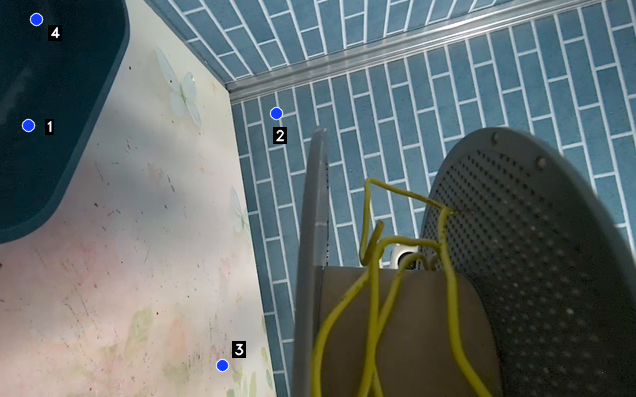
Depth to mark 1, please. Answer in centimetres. Somewhere near 21.1 centimeters.
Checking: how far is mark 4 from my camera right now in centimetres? About 26.1 centimeters from the camera.
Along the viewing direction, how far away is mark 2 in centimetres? That's 77.2 centimeters.
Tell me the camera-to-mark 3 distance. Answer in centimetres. That's 44.4 centimeters.
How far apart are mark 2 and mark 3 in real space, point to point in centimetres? Somewhere around 51.5 centimeters.
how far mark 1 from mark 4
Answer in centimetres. Roughly 10.3 centimeters in a straight line.
